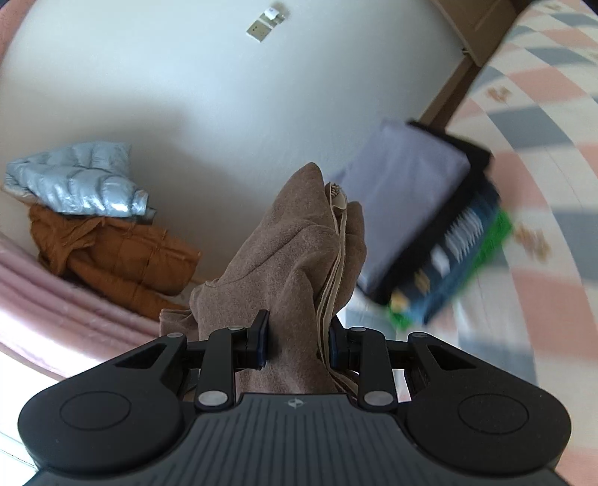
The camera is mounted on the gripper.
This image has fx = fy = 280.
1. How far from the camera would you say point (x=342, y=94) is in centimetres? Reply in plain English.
The camera is 121 centimeters from point (x=342, y=94).
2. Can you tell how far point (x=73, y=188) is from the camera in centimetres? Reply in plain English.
Approximately 69 centimeters.
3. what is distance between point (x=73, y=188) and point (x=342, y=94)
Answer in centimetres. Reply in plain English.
Around 124 centimeters.
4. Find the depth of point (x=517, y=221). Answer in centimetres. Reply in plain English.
Looks like 38 centimeters.
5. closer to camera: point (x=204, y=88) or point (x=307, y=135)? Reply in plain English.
Point (x=204, y=88) is the nearer one.
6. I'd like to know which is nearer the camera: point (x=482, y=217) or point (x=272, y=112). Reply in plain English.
Point (x=482, y=217) is nearer the lens.
